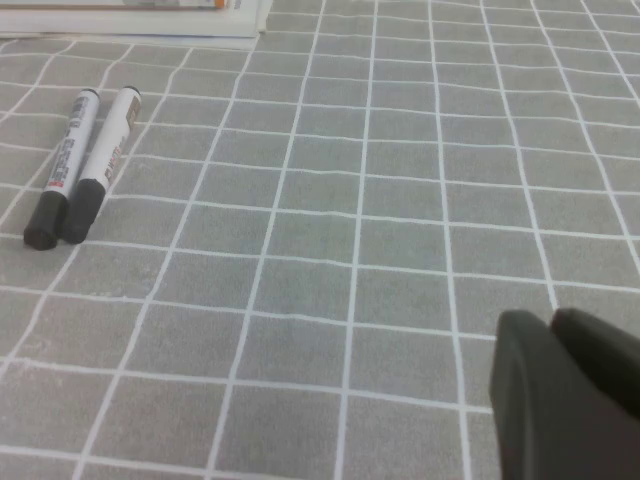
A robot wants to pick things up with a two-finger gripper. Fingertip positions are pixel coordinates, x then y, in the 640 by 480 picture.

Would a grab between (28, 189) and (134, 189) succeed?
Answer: Yes

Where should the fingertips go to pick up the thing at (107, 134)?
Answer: [[42, 162], [136, 161]]

